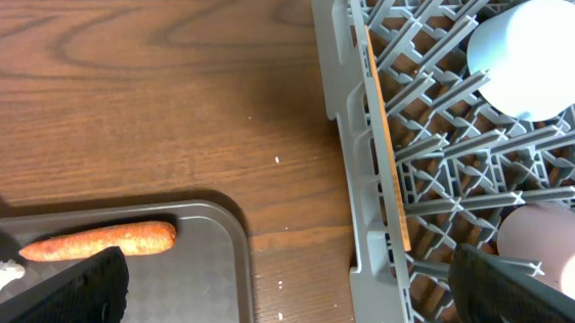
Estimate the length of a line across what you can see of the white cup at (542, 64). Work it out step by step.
Real size ≈ 10.2 cm
Opposite edges: (514, 7), (565, 108)
Size in the image = √((565 − 514)² + (108 − 7)²) = 113 px
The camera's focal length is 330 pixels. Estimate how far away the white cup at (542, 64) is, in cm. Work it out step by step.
Distance = focal length × real size / size in the image = 330 × 10.2 / 113 = 29.8 cm
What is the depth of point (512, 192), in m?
0.309
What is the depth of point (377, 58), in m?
0.359
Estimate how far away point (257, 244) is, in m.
0.324
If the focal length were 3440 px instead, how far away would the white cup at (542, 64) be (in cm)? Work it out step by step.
Distance = focal length × real size / size in the image = 3440 × 10.2 / 113 = 310.5 cm
